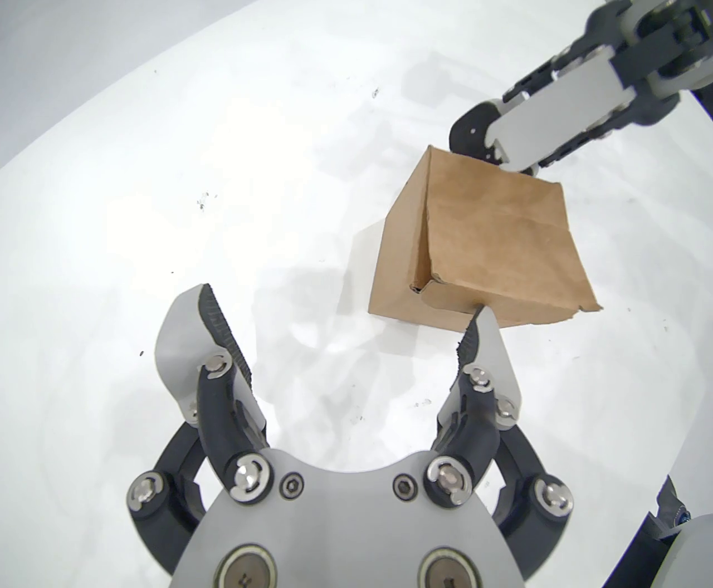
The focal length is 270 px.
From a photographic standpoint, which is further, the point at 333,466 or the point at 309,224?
the point at 309,224

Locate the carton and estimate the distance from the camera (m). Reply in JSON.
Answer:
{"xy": [485, 250], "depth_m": 0.113}

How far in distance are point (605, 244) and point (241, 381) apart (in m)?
0.333

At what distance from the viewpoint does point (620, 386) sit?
22.0 cm

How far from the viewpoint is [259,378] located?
0.586 ft

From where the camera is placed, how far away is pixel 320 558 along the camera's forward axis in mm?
48

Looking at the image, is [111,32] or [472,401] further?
[111,32]

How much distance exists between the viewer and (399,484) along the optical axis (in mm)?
59

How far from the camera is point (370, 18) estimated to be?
0.797 ft

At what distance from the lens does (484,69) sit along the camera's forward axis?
9.96 inches

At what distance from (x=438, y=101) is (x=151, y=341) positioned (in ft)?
1.009

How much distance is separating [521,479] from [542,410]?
0.573ft

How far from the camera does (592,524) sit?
19.6 centimetres

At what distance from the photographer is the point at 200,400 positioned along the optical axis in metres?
0.070

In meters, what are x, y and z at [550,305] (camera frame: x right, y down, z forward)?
(0.087, 0.002, 0.111)

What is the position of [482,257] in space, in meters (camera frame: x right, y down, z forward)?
(0.057, -0.019, 0.112)

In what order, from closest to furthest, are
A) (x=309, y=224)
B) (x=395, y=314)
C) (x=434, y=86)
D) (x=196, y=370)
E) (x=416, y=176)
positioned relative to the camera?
(x=196, y=370) → (x=416, y=176) → (x=395, y=314) → (x=309, y=224) → (x=434, y=86)

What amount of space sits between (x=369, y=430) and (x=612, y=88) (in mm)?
208
